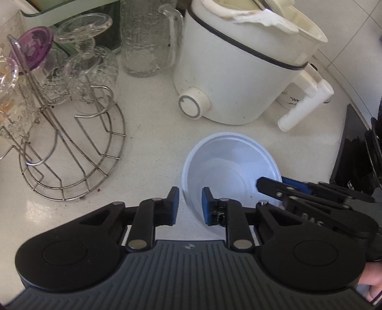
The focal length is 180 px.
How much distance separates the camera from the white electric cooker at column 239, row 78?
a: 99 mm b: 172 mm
b
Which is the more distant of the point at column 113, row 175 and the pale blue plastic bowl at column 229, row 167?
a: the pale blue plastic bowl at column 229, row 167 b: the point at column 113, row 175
a
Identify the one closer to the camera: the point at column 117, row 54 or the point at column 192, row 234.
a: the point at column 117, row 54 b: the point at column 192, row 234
b
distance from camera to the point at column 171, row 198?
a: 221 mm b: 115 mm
b
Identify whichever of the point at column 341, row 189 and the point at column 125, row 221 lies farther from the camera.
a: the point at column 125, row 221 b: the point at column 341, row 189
b
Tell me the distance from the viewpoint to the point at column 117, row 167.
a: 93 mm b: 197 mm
b
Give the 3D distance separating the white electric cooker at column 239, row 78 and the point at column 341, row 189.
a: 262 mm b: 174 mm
b
